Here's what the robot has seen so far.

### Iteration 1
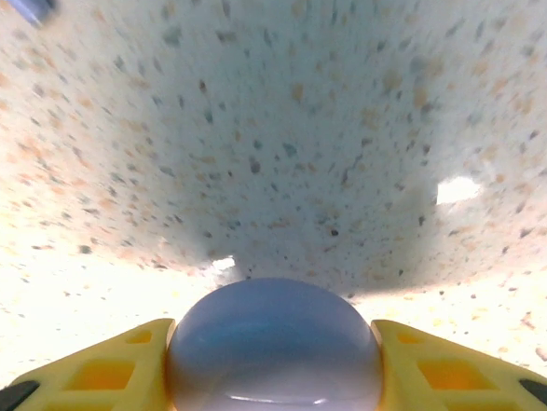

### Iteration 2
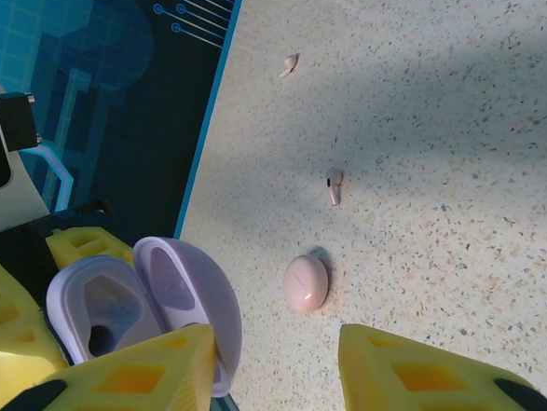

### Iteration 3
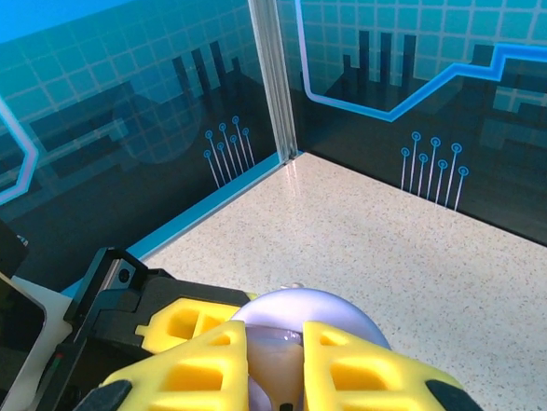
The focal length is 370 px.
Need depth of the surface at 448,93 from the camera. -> Roughly 56.9 cm from the viewpoint.
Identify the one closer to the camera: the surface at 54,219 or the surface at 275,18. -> The surface at 54,219 is nearer.
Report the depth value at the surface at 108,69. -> It's 60.6 cm away.
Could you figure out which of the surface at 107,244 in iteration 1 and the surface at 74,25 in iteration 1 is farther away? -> Farther: the surface at 107,244 in iteration 1
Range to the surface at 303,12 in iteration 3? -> About 69.6 cm.
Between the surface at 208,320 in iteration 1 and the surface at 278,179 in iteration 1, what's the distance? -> The distance is about 3.8 cm.
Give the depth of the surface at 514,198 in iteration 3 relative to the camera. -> 57.5 cm from the camera.
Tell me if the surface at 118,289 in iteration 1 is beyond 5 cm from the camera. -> yes
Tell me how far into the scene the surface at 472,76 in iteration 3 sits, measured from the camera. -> Close to 53.0 cm.
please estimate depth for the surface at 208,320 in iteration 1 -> It's 7.6 cm away.
